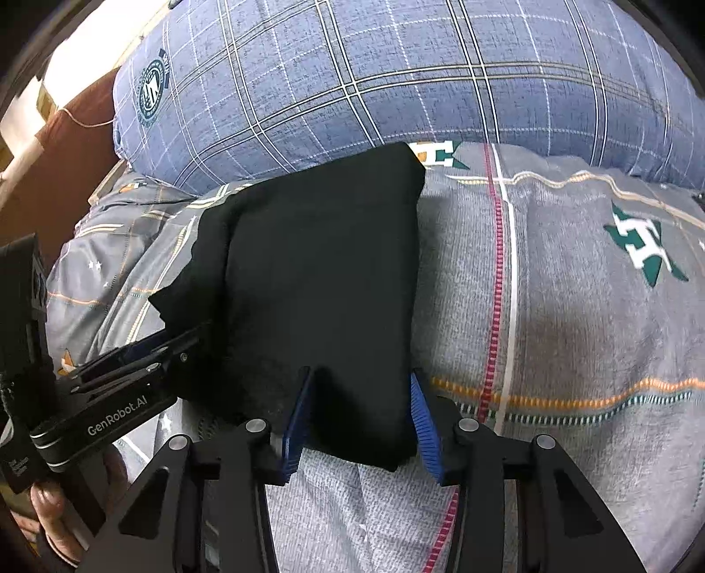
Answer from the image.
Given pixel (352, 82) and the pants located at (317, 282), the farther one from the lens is pixel (352, 82).
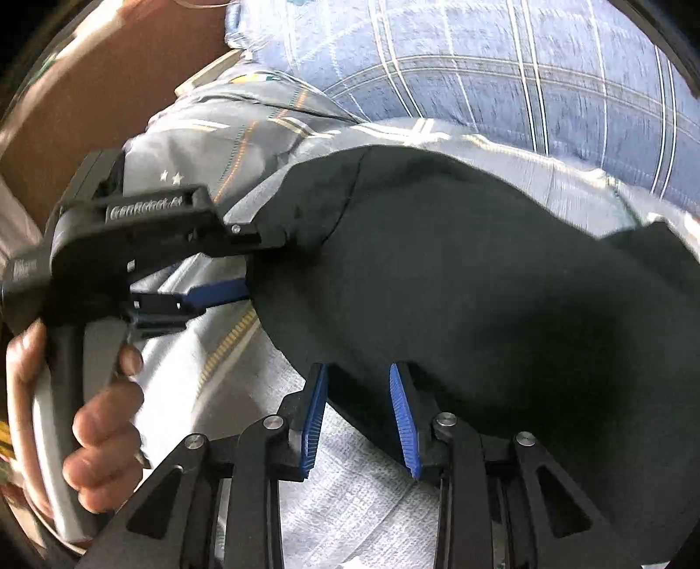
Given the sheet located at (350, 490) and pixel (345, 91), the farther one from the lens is pixel (345, 91).
